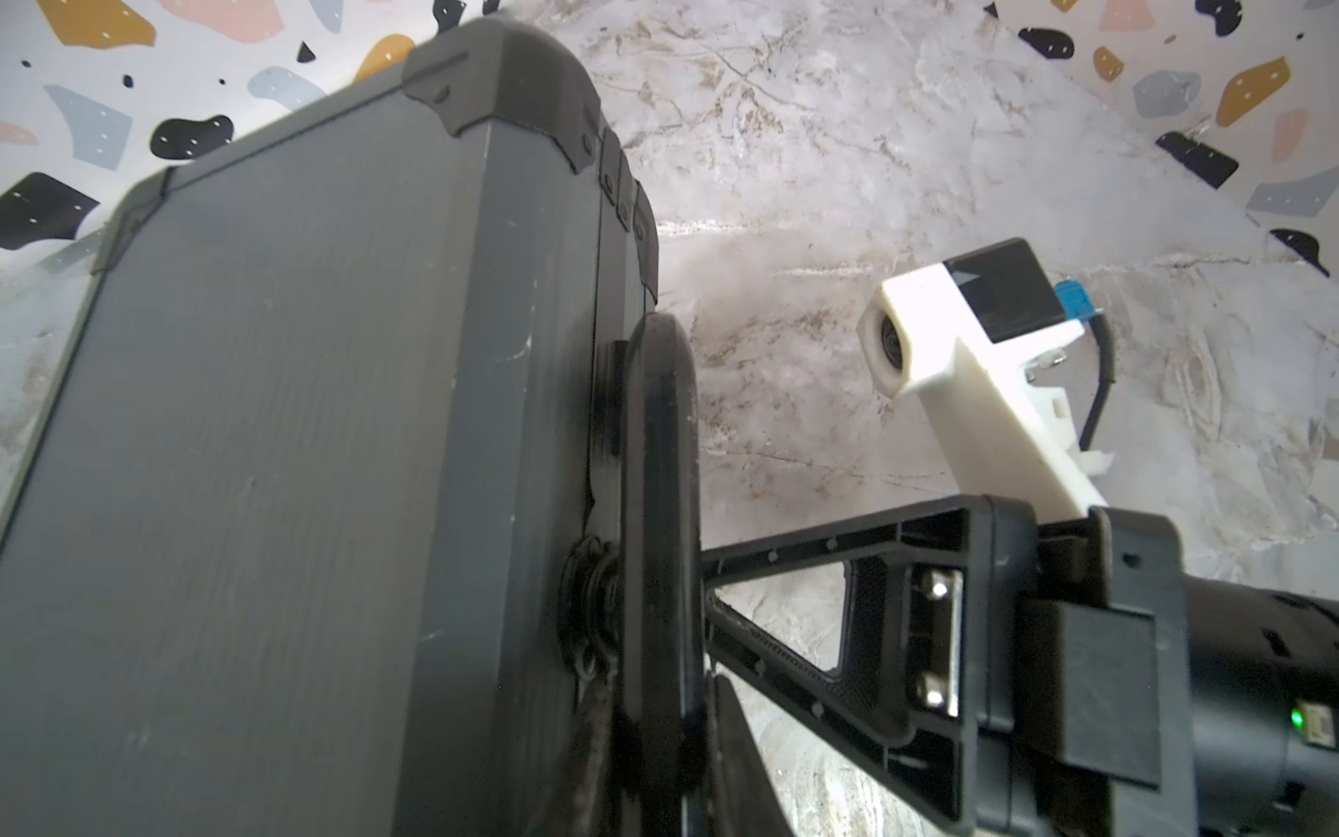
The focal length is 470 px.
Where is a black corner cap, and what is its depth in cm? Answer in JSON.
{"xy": [490, 68], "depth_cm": 12.5}
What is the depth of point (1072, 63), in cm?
39.3
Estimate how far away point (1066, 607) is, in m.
0.089
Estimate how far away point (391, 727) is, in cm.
8.0
